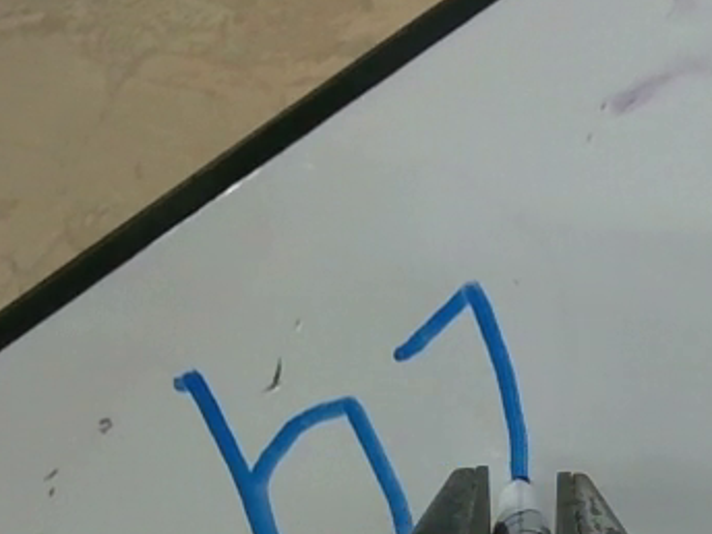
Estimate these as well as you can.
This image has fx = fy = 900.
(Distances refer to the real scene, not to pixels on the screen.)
Query: Please determine how far apart pixel (x=537, y=61) and pixel (x=582, y=452) are.
Result: I'd say 75 millimetres.
Query: Is the distance from the camera to pixel (x=582, y=452) greater than the distance to pixel (x=137, y=87)? (Y/N)
Result: N
Query: Camera-to-pixel (x=592, y=179) range?
Result: Roughly 166 millimetres.
Query: Let me know whether pixel (x=50, y=241) is farther from the camera than 360 millimetres. (Y/N)
Result: Y
